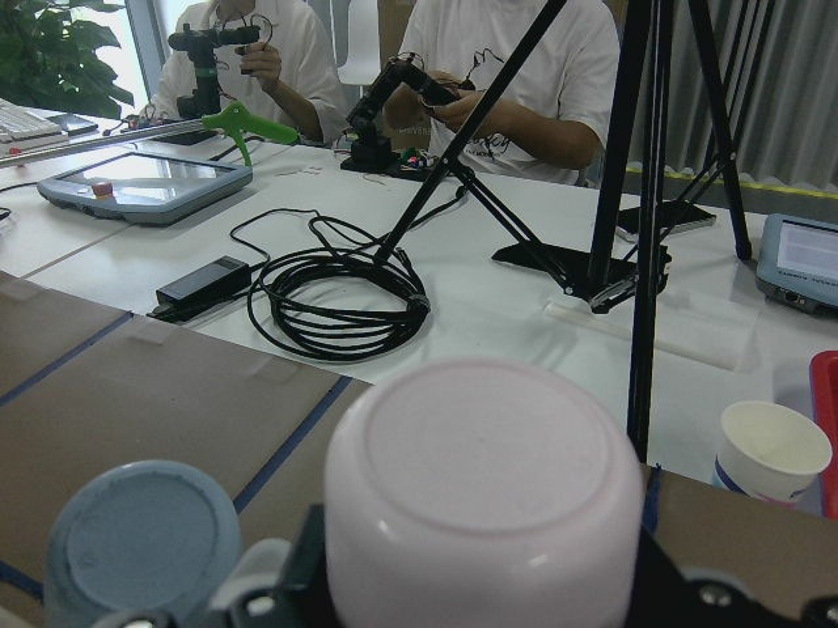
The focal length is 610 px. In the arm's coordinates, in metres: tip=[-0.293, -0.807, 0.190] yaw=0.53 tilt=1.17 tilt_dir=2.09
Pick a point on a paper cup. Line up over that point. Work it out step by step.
Paper cup: pixel (775, 450)
Spot straight below the gripper: below the picture
Gap right in the picture ≈ 0.233 m
Gap up in the picture ≈ 0.206 m
Picture right, in the arm's axes = (cos(yaw), sin(yaw)) = (cos(0.53), sin(0.53)) = (0.863, 0.506)
Picture up, in the arm's axes = (-sin(yaw), cos(yaw)) = (-0.506, 0.863)
Move = gap right * picture right + gap up * picture up = 0.233 * (0.863, 0.506) + 0.206 * (-0.506, 0.863) = (0.097, 0.296) m
Goal = tip + move = (-0.293, -0.807) + (0.097, 0.296) = (-0.196, -0.511) m
Distance to move = sqrt(0.097^2 + 0.296^2) = 0.311 m
Lined up already (within 0.02 m)? 0.311 >= 0.02, so no
